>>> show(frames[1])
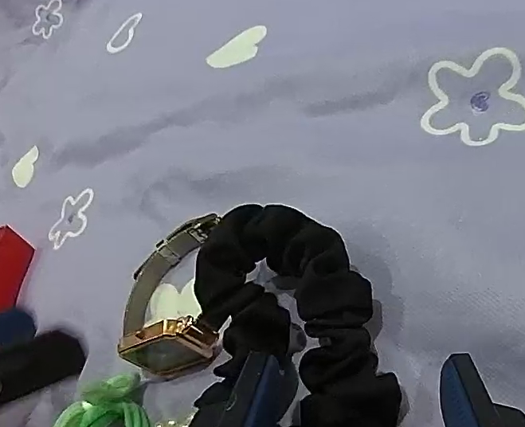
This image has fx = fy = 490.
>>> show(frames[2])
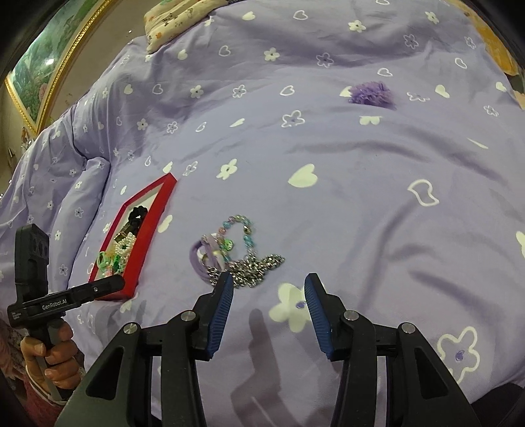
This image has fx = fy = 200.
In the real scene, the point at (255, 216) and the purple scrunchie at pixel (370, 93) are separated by 27.3 cm, point to point.
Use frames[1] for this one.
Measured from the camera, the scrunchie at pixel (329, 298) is 13.5 cm away.
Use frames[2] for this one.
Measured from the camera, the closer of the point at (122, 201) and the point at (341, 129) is the point at (341, 129).
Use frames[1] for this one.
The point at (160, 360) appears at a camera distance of 17.4 cm.
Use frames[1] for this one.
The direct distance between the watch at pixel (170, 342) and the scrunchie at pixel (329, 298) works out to 6.5 cm.
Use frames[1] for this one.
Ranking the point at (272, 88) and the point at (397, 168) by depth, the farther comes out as the point at (272, 88).
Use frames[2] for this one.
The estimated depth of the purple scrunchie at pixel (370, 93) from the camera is 24.4 cm.
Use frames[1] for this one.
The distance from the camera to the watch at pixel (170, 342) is 16.7 cm.
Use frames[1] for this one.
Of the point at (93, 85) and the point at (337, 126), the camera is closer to the point at (337, 126).
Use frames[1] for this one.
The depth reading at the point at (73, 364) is 15.7 cm.
